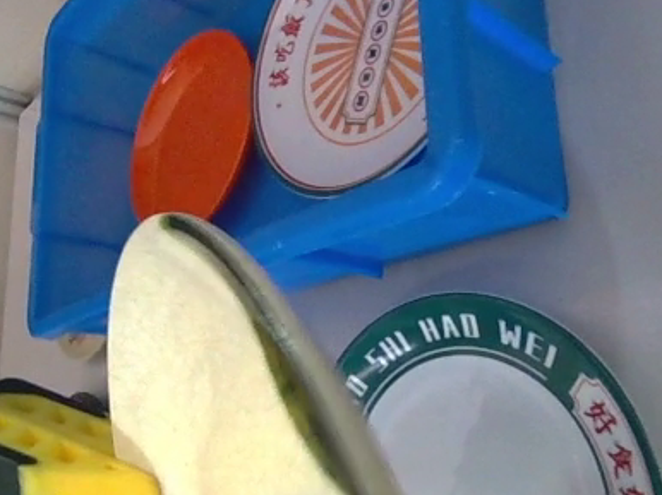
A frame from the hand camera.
[request] please estimate depth for pixel (616, 396)
[reply] 23.3 cm
[request] please estimate depth for pixel (16, 19)
[reply] 73.4 cm
[request] please estimate depth for pixel (249, 76)
[reply] 43.7 cm
[request] please estimate depth for pixel (417, 84)
[reply] 33.7 cm
[request] please estimate depth for pixel (218, 165)
[reply] 45.0 cm
[request] please estimate depth for pixel (242, 165)
[reply] 44.5 cm
[request] How far from the camera would you say pixel (453, 379) is?
[reply] 29.9 cm
[request] Give me the direct distance from pixel (616, 396) to pixel (417, 84).
[reply] 17.6 cm
